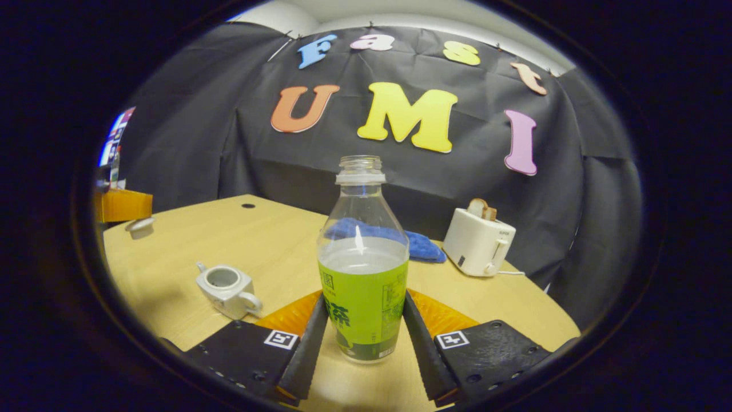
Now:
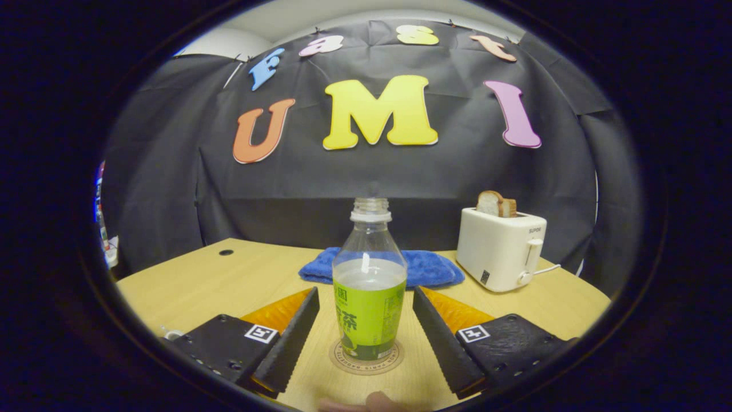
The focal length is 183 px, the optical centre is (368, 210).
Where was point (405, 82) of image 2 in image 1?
[438, 96]
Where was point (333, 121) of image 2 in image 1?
[370, 115]
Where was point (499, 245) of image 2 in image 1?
[475, 238]
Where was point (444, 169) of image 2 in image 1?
[449, 174]
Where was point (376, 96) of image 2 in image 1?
[411, 103]
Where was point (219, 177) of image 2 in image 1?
[250, 139]
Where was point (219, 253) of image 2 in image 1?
[242, 205]
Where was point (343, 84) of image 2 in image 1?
[386, 85]
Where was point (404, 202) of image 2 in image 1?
[411, 192]
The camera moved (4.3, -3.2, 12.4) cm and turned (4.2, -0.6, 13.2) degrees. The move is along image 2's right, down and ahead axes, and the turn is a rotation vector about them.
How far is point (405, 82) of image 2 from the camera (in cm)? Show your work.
Match in image 1: (438, 96)
Lens distortion: too large to triangulate
Depth: about 47.7 cm
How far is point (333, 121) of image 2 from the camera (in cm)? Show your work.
Match in image 1: (370, 115)
Lens distortion: too large to triangulate
Depth: about 55.0 cm
